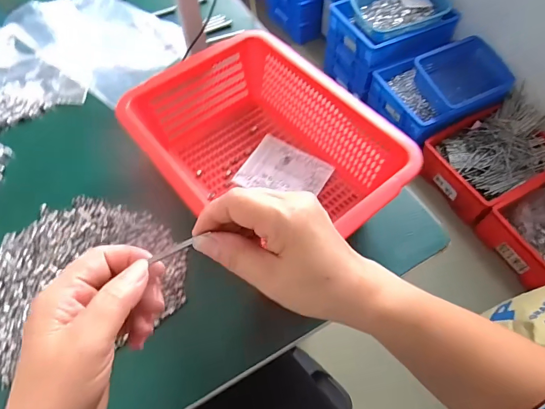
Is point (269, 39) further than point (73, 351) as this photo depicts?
Yes

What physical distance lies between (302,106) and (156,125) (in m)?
0.330

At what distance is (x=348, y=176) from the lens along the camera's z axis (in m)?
0.486

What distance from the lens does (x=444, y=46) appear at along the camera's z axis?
56.45 inches

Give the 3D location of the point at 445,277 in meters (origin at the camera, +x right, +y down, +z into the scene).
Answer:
(0.703, 0.294, 1.520)

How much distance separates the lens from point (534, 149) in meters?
1.418

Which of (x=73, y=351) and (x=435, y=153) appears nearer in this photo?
(x=73, y=351)

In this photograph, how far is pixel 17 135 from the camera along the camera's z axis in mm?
549

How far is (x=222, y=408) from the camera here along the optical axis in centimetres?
58.8

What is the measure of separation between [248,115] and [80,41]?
0.318 meters

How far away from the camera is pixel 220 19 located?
66.3cm

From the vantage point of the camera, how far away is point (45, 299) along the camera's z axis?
0.225 metres

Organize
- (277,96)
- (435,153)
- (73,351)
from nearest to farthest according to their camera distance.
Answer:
(73,351), (277,96), (435,153)

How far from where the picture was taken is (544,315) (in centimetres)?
84.4

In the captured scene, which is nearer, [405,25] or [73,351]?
[73,351]

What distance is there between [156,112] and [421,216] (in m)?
0.358

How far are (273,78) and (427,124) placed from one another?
0.813m

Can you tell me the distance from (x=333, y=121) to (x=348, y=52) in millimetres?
930

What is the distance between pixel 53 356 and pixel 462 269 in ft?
5.009

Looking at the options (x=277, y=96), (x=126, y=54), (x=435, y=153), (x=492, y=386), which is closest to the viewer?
(x=492, y=386)

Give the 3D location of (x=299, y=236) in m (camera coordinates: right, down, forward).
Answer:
(0.017, 0.019, 0.227)

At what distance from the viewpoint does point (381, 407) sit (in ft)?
3.370

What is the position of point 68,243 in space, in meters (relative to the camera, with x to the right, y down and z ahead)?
(-0.247, 0.047, 0.451)
